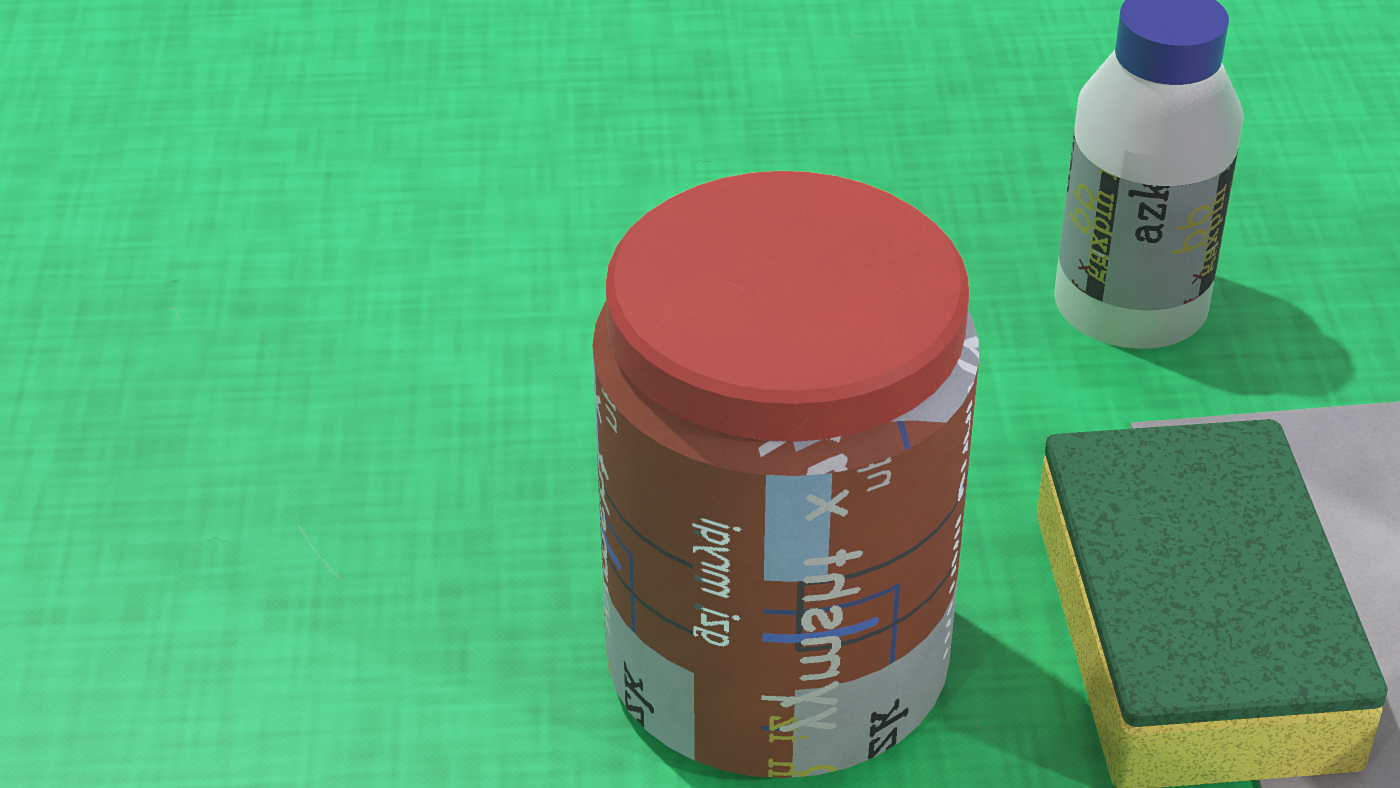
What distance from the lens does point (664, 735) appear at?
0.60 m

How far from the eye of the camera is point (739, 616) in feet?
1.82

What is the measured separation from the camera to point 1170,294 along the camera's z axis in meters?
0.71

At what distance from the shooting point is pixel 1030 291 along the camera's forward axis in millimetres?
740

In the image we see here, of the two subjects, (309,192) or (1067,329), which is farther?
(309,192)

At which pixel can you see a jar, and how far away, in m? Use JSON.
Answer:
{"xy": [782, 469], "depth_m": 0.522}

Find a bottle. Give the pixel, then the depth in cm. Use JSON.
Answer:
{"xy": [1150, 178], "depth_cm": 67.8}

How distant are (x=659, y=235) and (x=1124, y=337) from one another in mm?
215

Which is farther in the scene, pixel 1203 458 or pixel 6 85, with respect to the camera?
pixel 6 85

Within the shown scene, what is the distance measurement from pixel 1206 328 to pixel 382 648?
269 mm

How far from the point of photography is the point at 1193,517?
0.62 metres

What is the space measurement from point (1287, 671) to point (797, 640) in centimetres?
12.2

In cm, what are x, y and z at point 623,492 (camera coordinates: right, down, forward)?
(-1.8, 2.3, 55.4)

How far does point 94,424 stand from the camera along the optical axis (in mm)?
697

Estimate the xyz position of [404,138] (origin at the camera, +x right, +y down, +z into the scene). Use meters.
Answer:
(-0.098, -0.085, 0.800)

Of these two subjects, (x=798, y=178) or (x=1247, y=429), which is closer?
(x=798, y=178)

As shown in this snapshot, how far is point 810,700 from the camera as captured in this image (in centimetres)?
57.3

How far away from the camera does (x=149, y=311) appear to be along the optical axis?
0.73 metres

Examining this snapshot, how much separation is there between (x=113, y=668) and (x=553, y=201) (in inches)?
8.88
